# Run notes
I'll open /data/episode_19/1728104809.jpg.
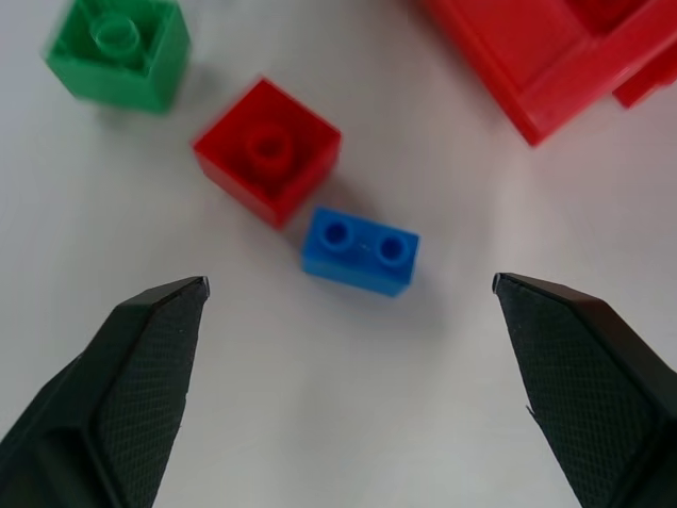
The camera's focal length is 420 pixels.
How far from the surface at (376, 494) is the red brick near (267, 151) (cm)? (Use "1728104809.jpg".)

~10.9 centimeters

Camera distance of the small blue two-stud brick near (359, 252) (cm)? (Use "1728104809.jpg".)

~12.4 centimeters

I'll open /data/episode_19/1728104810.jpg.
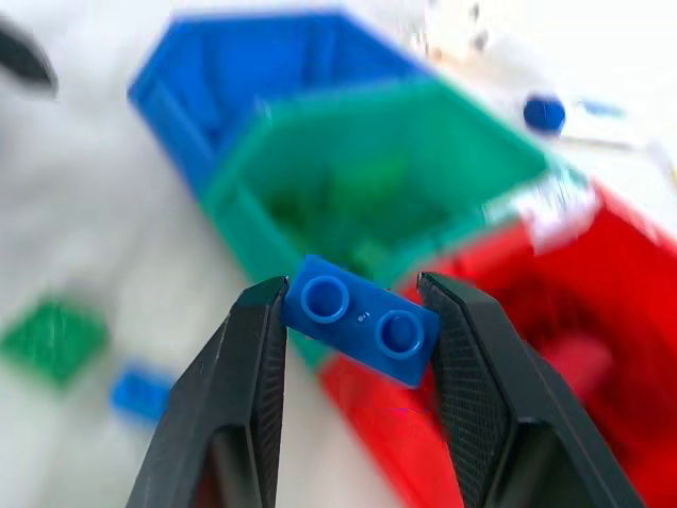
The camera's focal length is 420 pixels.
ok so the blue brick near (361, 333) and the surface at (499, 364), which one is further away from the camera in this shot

The blue brick near (361, 333)

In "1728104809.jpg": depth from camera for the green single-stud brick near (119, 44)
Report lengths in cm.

~13.3 centimeters

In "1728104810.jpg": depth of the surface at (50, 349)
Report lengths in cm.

~17.7 centimeters

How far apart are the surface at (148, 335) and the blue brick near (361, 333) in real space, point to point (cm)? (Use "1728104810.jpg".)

~16.6 centimeters

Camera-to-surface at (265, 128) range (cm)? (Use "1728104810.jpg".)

~21.2 centimeters

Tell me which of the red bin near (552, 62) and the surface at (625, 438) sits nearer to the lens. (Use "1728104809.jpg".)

The surface at (625, 438)

